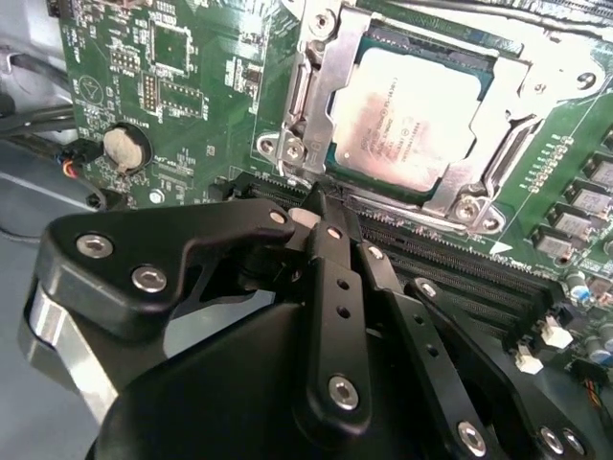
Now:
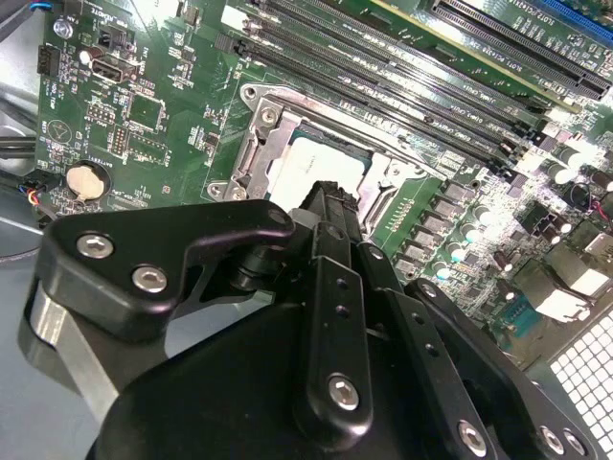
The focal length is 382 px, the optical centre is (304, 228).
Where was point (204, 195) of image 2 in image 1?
[254, 154]
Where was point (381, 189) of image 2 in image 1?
[512, 122]
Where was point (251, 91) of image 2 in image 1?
out of view
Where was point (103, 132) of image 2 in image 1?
[132, 84]
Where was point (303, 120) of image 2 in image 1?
[373, 20]
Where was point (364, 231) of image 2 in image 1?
[483, 193]
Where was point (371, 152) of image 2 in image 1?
[492, 60]
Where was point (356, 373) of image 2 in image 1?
on the gripper
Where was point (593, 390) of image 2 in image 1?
out of view
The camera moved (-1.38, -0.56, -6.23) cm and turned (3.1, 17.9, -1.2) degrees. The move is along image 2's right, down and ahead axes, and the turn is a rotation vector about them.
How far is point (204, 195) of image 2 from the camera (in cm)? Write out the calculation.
Same point in image 1: (254, 154)
Lens distortion: small
Corrected for the turn = (254, 154) rotated by (-3.1, -17.9, 1.2) degrees = (126, 167)
Shift in x = 126 − 204 = -78 px
Pixels from centre = 126 − 304 = -178 px
Depth = (focal length × move right − pixels from centre × move ahead) ÷ shift = (382 × (-1.38) − (-178) × (-6.23)) ÷ (-78) = (-527.16 − 1108.94) ÷ (-78) = -1636.1 ÷ (-78) = 21.0 cm
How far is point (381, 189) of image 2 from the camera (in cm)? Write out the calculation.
Same point in image 1: (512, 122)
Lens distortion: small
Corrected for the turn = (512, 122) rotated by (-3.1, -17.9, 1.2) degrees = (376, 157)
Shift in y = 157 − 189 = -32 px
Pixels from centre = 157 − 228 = -71 px
Depth = (focal length × move down − pixels from centre × move ahead) ÷ shift = (382 × (-0.56) − (-71) × (-6.23)) ÷ (-32) = (-213.92 − 442.33) ÷ (-32) = -656.25 ÷ (-32) = 20.5 cm
